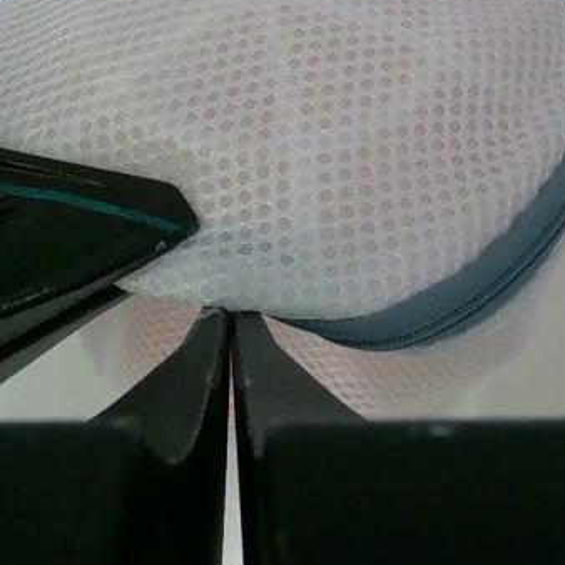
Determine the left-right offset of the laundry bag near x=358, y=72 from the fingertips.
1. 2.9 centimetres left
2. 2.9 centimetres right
2
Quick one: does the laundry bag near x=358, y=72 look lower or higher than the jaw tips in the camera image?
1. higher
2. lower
1
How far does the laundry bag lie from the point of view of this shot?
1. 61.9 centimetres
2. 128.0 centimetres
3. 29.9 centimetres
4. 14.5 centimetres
4
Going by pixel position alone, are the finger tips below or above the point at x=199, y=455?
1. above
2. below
1
